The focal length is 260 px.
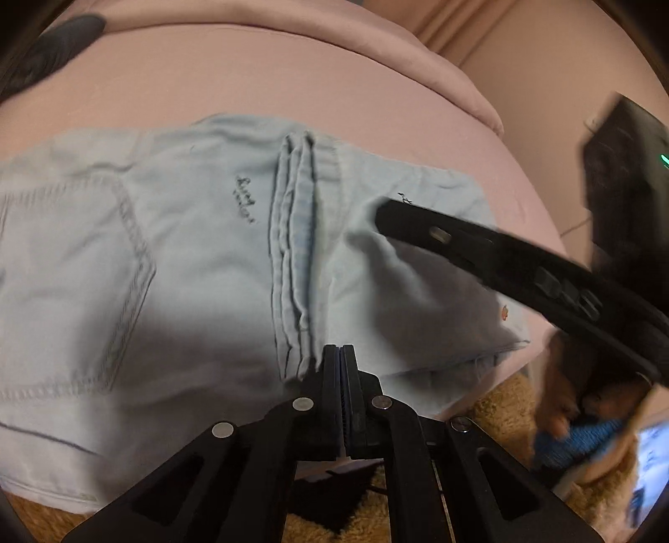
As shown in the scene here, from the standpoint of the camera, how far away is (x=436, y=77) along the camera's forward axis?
1.533ft

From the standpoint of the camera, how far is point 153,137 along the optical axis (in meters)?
0.113

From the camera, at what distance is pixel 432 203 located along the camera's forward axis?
0.656 ft

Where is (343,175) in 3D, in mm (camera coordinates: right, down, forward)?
(8, -70, 155)

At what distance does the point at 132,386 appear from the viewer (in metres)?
0.073

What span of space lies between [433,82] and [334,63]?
0.342 meters

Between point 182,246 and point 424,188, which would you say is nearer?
point 182,246

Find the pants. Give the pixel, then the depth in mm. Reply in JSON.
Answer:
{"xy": [201, 267], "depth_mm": 102}

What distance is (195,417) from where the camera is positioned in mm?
84

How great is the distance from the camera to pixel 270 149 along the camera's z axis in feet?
0.454

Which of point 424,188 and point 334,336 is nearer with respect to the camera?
point 334,336

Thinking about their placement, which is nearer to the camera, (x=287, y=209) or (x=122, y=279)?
(x=122, y=279)

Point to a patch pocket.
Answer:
(84,288)

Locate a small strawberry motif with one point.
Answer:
[505, 311]

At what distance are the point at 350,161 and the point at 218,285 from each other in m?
0.122

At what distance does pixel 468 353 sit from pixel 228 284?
142 millimetres

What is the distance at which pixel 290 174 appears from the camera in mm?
139

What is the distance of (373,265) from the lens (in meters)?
0.144

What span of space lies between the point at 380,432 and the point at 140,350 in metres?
0.091

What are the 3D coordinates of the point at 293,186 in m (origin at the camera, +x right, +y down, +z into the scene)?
(-0.021, -0.056, 0.136)
